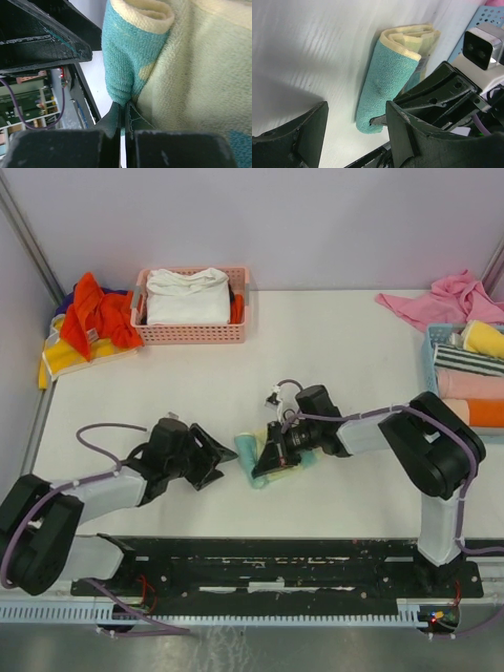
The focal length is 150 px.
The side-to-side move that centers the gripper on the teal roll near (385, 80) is 3cm right.
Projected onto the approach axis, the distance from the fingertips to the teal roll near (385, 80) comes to 2cm.
